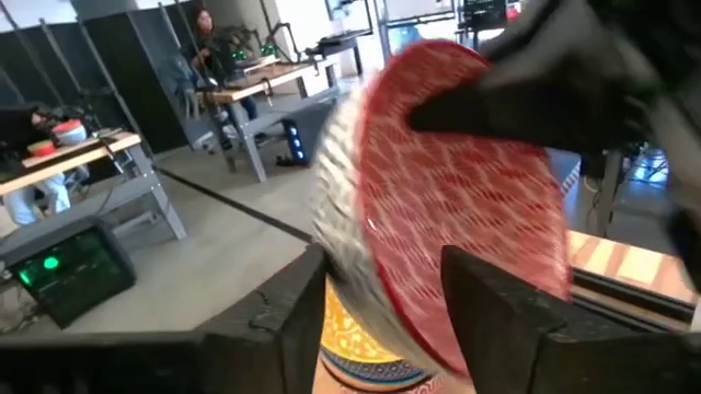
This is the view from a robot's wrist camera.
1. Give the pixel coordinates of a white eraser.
white eraser not visible
2. how much distance between gripper fingers and the yellow bowl
I need it in centimeters.
15.7
